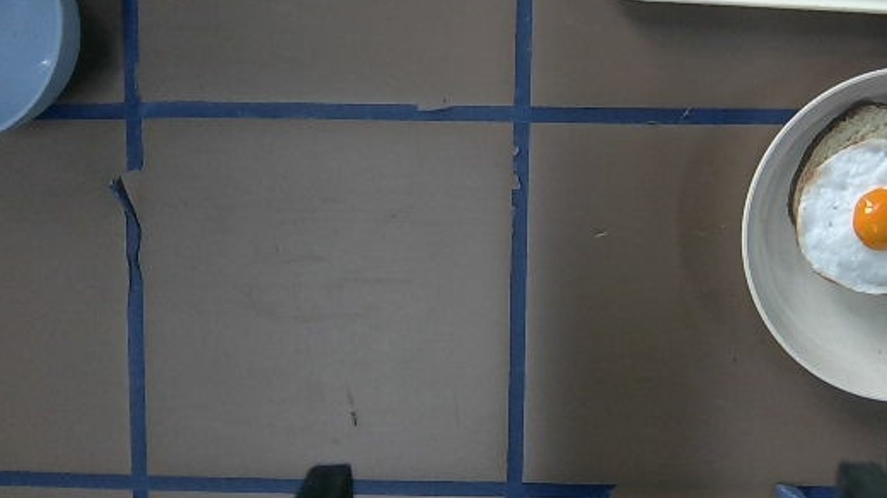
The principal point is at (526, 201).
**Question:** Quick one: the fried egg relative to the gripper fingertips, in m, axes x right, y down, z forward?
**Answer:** (0.188, -0.052, 0.294)

